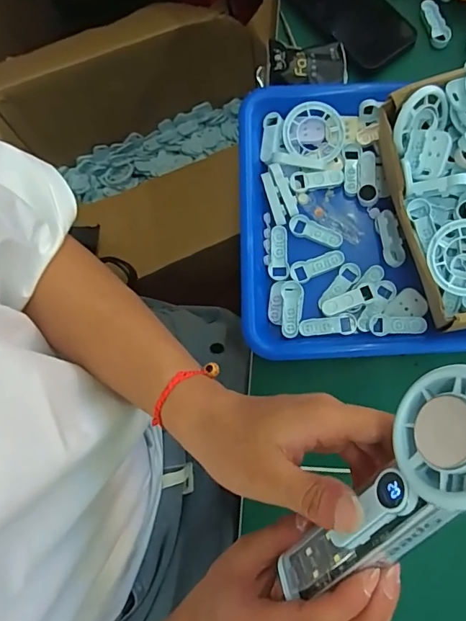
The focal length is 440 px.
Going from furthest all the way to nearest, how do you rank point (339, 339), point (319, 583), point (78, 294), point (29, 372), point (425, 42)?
1. point (425, 42)
2. point (339, 339)
3. point (78, 294)
4. point (29, 372)
5. point (319, 583)

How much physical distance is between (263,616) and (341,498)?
0.244 feet

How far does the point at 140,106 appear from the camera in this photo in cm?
80.6

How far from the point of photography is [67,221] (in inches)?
12.98

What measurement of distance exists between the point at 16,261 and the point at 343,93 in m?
0.309

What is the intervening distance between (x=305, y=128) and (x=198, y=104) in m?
0.527

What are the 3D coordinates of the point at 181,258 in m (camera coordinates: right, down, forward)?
(-0.060, -0.070, 0.612)

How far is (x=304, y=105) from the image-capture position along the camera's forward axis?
1.330ft

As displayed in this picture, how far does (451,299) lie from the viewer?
314 millimetres

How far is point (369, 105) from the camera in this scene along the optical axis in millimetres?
395

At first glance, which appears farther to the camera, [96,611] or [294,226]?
[294,226]

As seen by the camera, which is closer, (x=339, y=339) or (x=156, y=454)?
(x=339, y=339)

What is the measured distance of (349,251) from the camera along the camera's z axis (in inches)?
15.52

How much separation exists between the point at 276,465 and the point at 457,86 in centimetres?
31.7

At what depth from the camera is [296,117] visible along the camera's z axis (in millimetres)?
409

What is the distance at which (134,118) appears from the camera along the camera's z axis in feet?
2.749

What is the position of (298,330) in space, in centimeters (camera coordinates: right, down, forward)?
(6.2, 1.7, 38.3)

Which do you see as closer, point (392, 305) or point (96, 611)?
point (96, 611)

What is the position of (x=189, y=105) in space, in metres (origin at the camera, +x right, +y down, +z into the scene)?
(-0.069, -0.379, 0.844)

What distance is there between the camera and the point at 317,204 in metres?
0.406

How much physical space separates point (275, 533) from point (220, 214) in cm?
45.5

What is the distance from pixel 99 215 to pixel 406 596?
58.3cm

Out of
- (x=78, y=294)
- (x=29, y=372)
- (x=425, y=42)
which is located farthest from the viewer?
(x=425, y=42)
